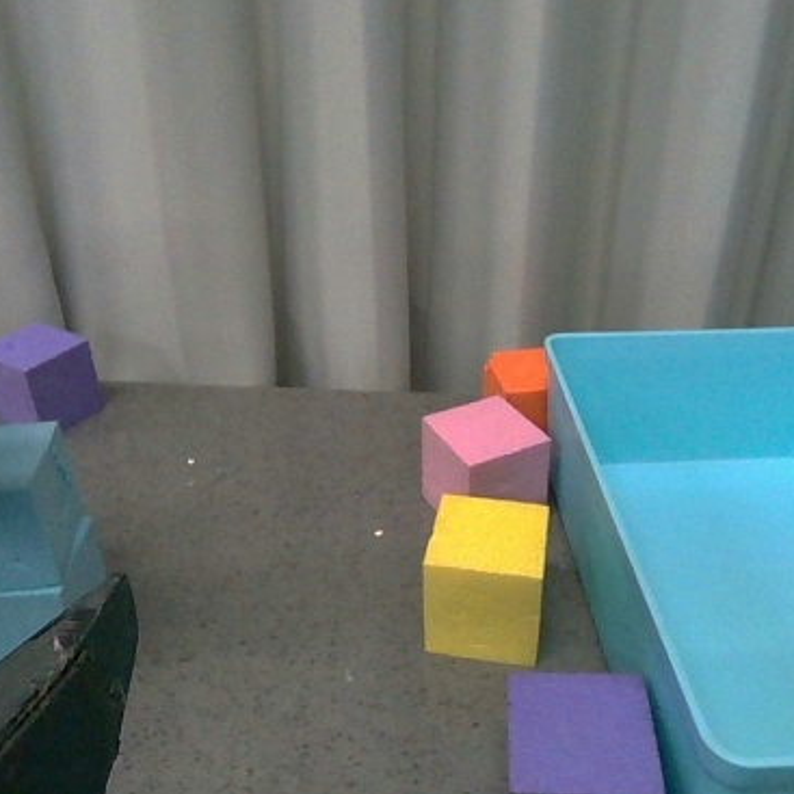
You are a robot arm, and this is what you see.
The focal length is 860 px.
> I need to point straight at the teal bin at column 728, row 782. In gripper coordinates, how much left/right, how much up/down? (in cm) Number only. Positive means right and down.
(+10.4, +19.0)
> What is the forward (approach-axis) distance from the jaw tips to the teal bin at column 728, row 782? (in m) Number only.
0.114
